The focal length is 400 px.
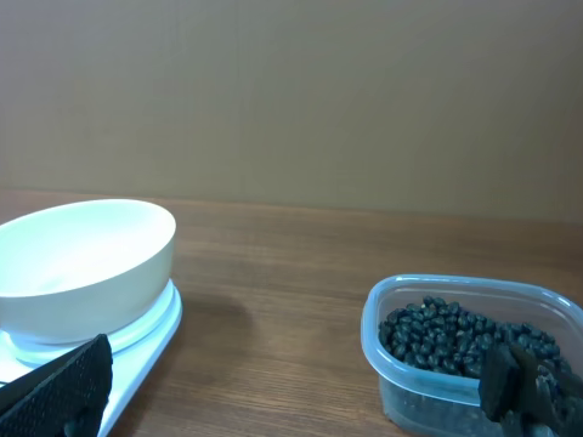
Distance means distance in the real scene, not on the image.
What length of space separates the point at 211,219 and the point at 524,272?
1.407 ft

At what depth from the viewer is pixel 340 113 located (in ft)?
1.890

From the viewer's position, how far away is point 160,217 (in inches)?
15.02

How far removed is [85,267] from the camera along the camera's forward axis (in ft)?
1.328

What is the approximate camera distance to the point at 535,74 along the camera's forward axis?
502mm

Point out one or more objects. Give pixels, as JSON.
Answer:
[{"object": "clear tub", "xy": [435, 385]}]

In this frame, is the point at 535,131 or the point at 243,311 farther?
the point at 535,131

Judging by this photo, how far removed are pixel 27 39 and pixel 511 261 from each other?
78.6 centimetres

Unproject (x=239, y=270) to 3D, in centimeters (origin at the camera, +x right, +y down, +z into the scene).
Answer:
(-6.1, 6.2, 47.6)

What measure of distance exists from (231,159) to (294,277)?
266 mm

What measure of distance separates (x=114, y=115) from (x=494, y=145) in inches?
23.33

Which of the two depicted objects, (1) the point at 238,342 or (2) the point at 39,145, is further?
(2) the point at 39,145

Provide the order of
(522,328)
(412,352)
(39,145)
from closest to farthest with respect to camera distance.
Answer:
(412,352), (522,328), (39,145)

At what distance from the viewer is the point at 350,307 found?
1.334ft

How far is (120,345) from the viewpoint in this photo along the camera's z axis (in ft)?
1.040

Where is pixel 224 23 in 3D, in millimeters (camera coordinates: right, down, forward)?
(-95, -277, 559)

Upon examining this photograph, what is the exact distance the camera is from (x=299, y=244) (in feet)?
1.733

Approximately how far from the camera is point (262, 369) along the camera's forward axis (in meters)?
0.334
